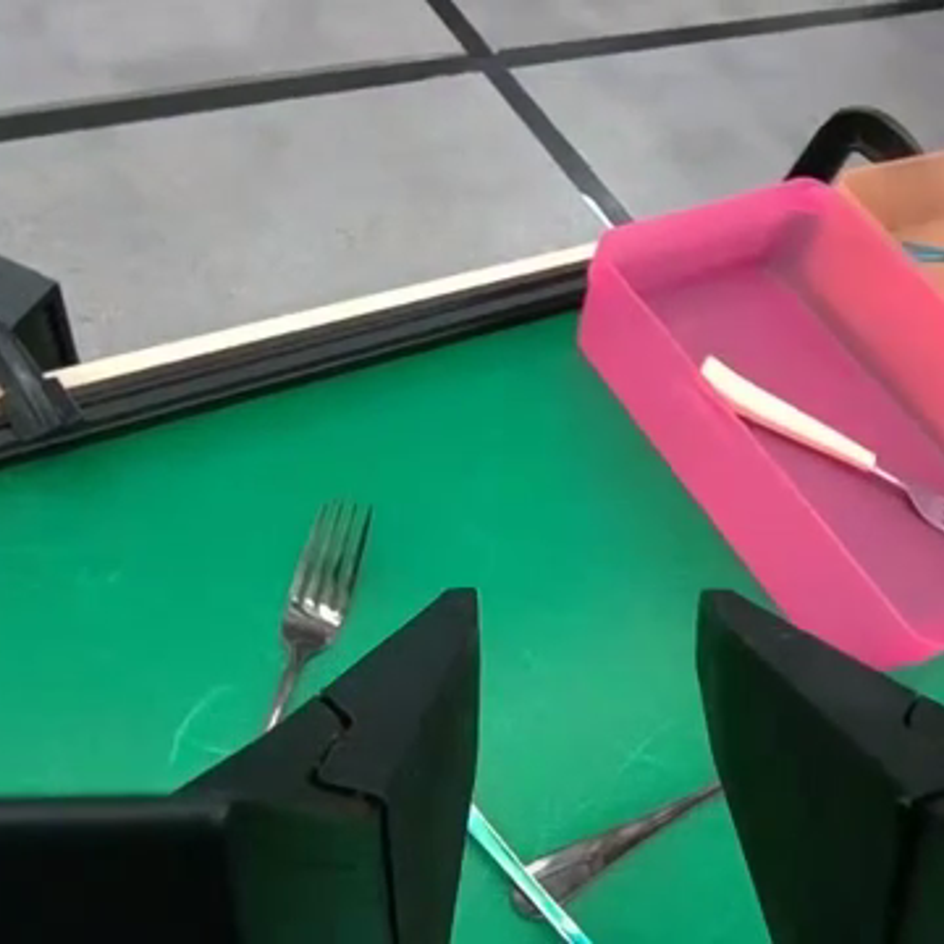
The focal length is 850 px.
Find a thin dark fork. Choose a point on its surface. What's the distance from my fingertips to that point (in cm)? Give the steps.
Where the fingertips would meet: at (590, 629), depth ≈ 11.0 cm
Thin dark fork: at (331, 559), depth ≈ 36.5 cm
Ahead = object depth − fingertip depth = 36.5 − 11.0 = 25.5 cm
Right of the fingertips ≈ -8.8 cm
Down from the fingertips ≈ 1.5 cm
Straight-line distance = √(ahead² + right² + down²) = √(25.5² + (-8.8)² + 1.5²) = 27.0 cm
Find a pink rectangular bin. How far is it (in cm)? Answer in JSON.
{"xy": [761, 279], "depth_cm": 54.6}
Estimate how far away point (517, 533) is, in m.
0.404
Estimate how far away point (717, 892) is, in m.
0.337
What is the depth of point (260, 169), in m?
1.697
